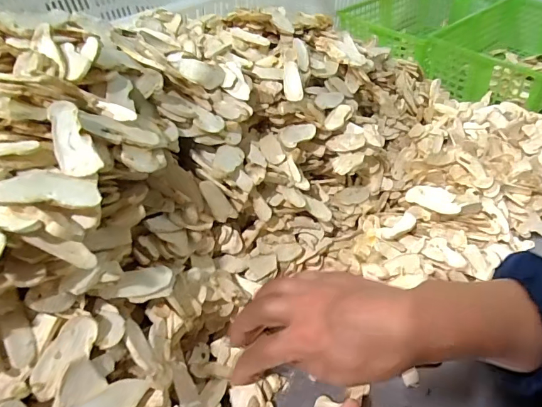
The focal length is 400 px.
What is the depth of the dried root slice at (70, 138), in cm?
24.5
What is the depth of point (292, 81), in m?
0.425
